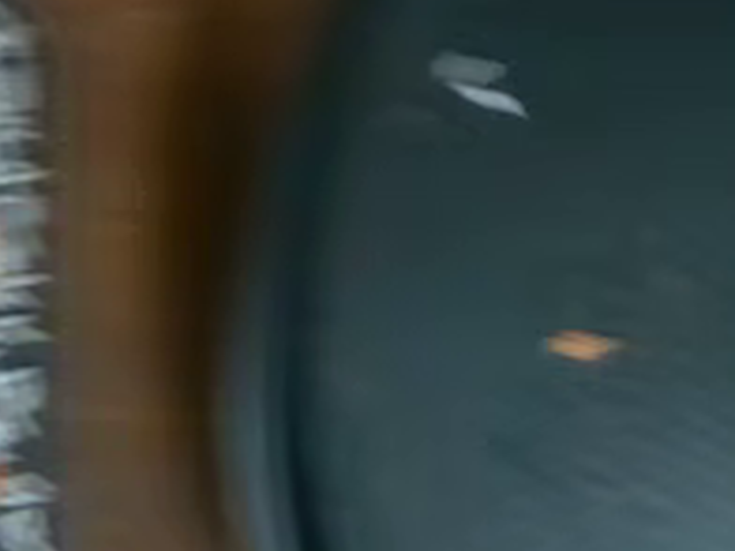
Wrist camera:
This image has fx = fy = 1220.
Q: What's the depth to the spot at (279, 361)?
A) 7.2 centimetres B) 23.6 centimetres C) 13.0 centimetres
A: B
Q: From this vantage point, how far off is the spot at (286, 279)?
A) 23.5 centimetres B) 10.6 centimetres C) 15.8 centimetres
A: A
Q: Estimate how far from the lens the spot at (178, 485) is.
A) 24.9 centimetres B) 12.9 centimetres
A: A
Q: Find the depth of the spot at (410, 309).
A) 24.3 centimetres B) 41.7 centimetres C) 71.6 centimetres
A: A
